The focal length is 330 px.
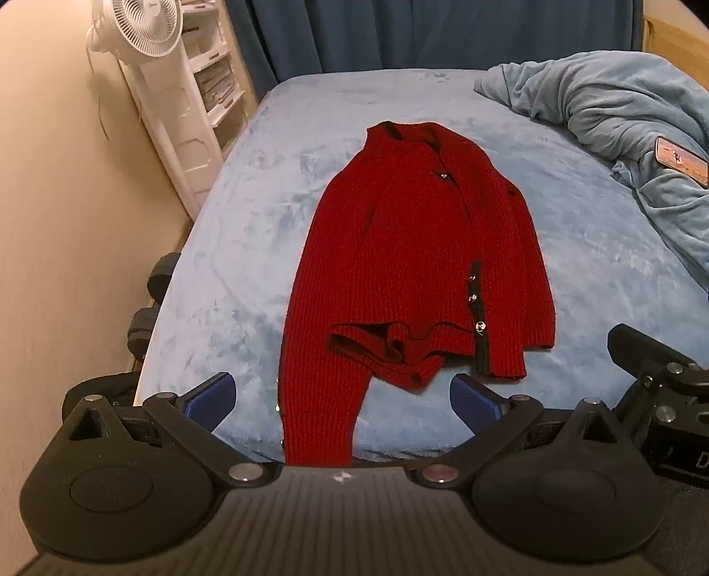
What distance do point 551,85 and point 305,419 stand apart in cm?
103.2

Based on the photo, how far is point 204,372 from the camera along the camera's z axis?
426mm

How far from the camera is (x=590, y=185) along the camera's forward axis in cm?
55.8

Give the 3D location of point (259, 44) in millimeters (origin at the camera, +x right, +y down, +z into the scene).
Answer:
(-370, -1152, 1102)

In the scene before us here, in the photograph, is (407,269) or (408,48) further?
(408,48)

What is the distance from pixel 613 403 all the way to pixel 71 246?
3.993 feet

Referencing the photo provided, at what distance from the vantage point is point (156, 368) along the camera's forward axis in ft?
1.455

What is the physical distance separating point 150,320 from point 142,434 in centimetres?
93.6

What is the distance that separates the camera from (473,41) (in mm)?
1033

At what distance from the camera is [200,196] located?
1184 millimetres

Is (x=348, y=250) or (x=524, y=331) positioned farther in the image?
(x=348, y=250)

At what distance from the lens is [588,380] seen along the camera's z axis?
0.333 metres

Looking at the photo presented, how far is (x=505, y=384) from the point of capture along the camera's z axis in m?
0.358

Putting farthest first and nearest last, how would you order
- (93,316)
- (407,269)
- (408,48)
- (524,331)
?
(408,48) → (93,316) → (407,269) → (524,331)

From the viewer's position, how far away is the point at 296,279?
1.586 feet

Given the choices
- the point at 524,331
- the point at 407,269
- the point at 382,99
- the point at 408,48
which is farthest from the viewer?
the point at 408,48

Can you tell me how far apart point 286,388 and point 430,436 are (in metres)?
0.178

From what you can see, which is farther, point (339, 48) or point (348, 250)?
point (339, 48)

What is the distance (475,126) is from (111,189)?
112.5cm

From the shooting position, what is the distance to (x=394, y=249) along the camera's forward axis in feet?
1.594

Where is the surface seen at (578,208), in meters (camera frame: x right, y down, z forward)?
(0.475, -0.189, 0.519)

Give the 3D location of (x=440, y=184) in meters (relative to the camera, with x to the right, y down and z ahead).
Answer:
(0.183, -0.219, 0.568)

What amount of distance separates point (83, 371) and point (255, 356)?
2.233ft
